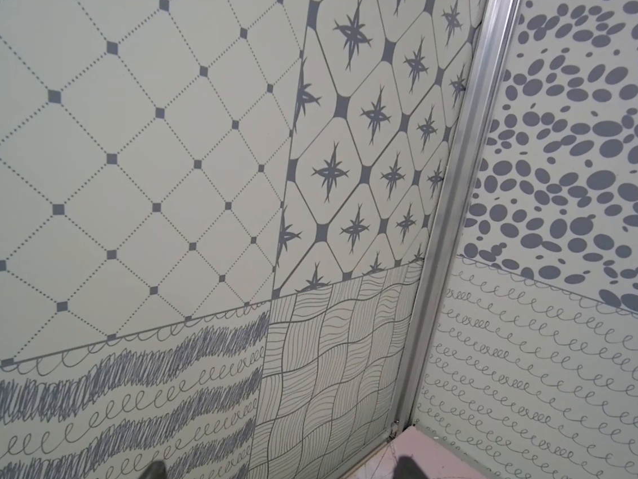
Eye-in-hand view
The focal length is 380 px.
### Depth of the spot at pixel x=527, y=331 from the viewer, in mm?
It's 541 mm away.

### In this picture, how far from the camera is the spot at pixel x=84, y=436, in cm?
It's roughly 24.2 cm from the lens.

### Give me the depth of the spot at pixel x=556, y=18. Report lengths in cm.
The spot at pixel x=556, y=18 sits about 50.6 cm away.

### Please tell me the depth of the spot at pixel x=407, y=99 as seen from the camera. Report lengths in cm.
Approximately 44.6 cm.

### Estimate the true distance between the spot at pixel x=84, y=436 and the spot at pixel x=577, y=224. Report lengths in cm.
Estimated: 56.0 cm.

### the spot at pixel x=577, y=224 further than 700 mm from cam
nope

